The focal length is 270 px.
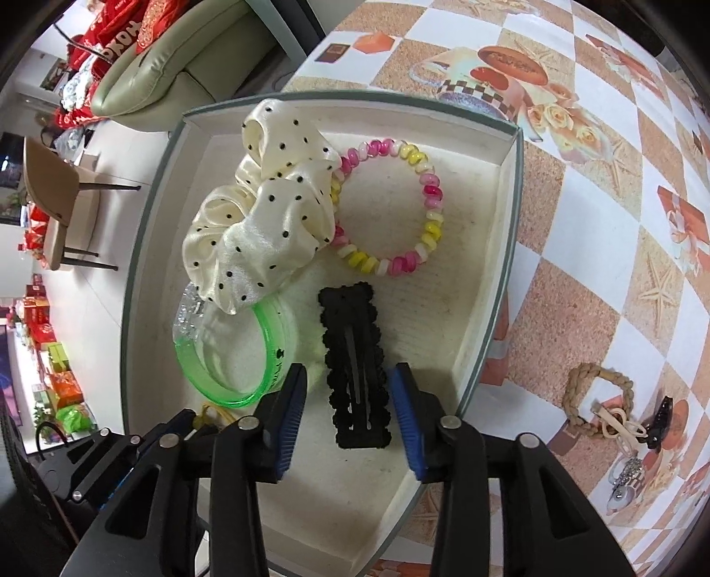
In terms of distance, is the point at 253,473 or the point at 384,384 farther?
the point at 384,384

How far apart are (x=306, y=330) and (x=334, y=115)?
0.119 m

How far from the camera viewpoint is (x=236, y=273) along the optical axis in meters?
0.103

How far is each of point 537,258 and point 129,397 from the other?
11.48 inches

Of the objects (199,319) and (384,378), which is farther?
(199,319)

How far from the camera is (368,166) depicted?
0.434ft

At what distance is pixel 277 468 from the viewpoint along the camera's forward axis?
6.8cm

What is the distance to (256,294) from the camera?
0.114 m

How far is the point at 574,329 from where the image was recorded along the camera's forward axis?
107 millimetres

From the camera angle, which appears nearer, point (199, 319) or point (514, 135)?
point (514, 135)

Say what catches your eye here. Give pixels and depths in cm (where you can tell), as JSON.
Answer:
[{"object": "patterned cloth", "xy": [577, 266], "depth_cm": 10.7}, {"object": "braided rope ring", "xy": [597, 395]}, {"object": "box", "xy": [510, 249], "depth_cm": 8.8}, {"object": "black hair clip", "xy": [355, 355], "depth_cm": 12.8}, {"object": "pink-and-yellow spiral hair tie", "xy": [428, 187]}, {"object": "cream hair tie", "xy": [617, 424]}]

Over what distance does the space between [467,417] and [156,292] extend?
222 mm

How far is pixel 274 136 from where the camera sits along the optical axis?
0.092 metres

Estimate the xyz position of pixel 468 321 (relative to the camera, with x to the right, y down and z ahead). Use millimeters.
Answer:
(57, 9, 122)

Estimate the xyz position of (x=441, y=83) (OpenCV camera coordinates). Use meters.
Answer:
(0.059, -0.139, 0.124)

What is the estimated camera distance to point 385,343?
13.1 centimetres

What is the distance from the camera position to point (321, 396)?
0.458 ft

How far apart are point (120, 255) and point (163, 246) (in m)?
1.413
